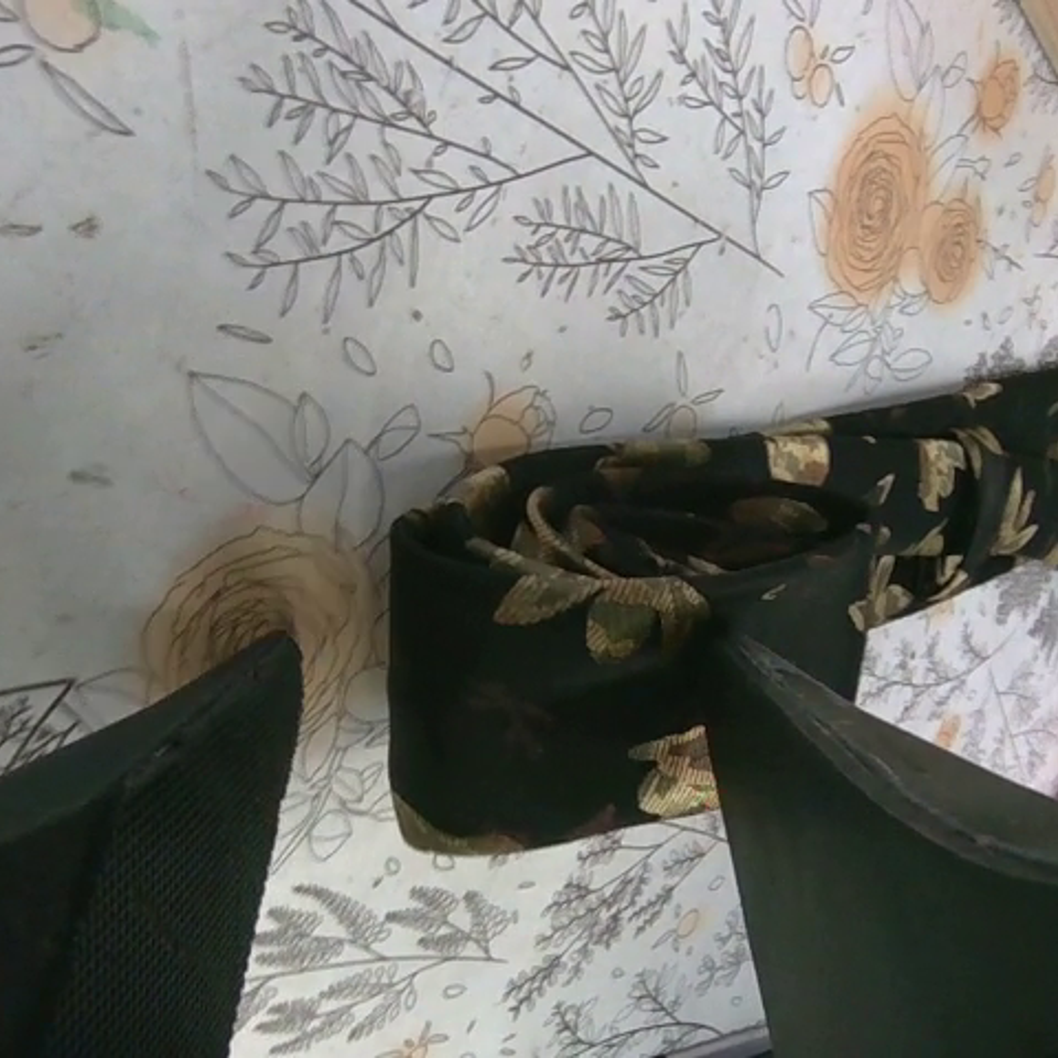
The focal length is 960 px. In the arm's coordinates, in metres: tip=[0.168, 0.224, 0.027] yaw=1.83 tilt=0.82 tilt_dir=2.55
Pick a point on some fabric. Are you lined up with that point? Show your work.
Fabric: at (787, 534)
Going straight down, the gripper lands at: (502, 657)
Error right in the picture ~ 0.054 m
Error up in the picture ~ 0.011 m
Picture right, in the arm's axes = (cos(yaw), sin(yaw)) = (cos(1.83), sin(1.83)) = (-0.256, 0.967)
Picture up, in the arm's axes = (-sin(yaw), cos(yaw)) = (-0.967, -0.256)
Move = error right * picture right + error up * picture up = 0.054 * (-0.256, 0.967) + 0.011 * (-0.967, -0.256) = (-0.024, 0.049) m
New position = tip + move = (0.168, 0.224) + (-0.024, 0.049) = (0.144, 0.273) m
Distance to move = sqrt((-0.024)**2 + 0.049**2) = 0.055 m
Lined up (within 0.02 m)? 0.055 >= 0.02, so no
